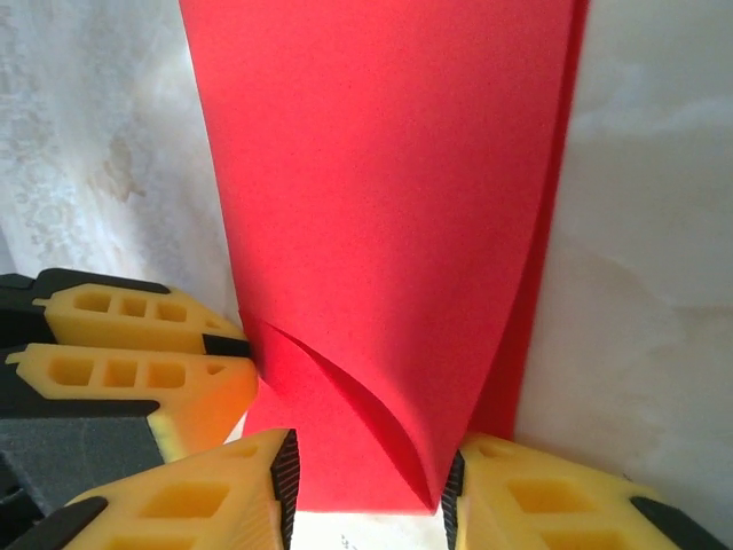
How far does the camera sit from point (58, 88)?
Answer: 22.4 cm or so.
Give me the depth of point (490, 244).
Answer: 7.7 cm from the camera.
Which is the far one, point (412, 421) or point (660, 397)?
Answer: Point (412, 421) is deeper.
